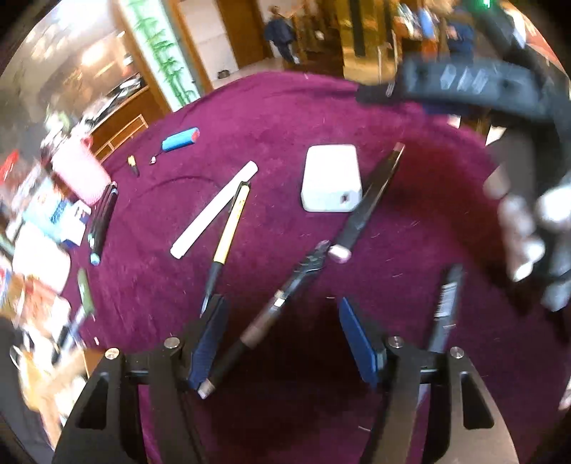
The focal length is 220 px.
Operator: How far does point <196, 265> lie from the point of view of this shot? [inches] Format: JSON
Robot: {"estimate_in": 7.1}
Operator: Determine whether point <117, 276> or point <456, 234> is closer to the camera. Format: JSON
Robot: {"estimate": "point <456, 234>"}
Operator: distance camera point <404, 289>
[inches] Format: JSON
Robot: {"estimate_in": 5.2}
